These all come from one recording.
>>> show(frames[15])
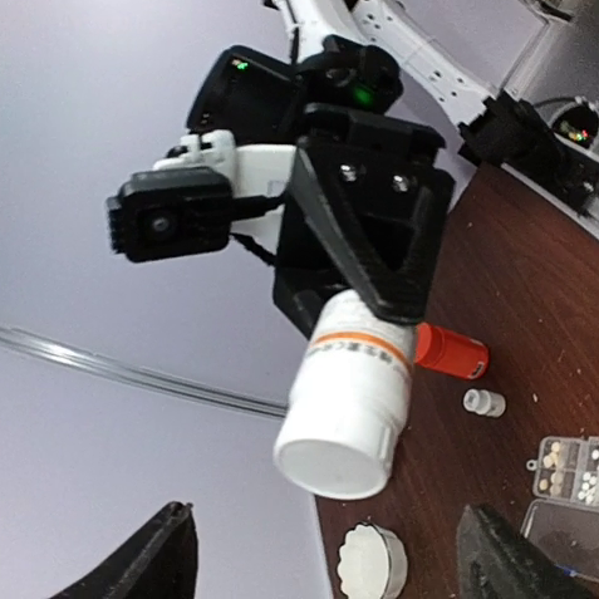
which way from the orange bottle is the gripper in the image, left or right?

left

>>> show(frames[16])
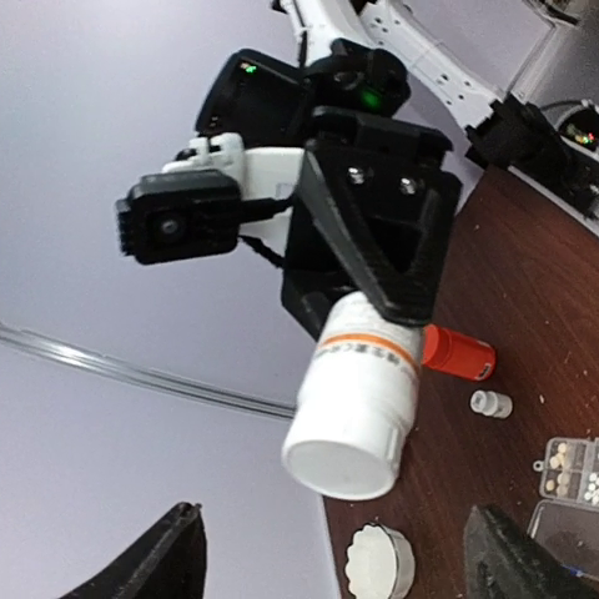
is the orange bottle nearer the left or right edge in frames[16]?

right

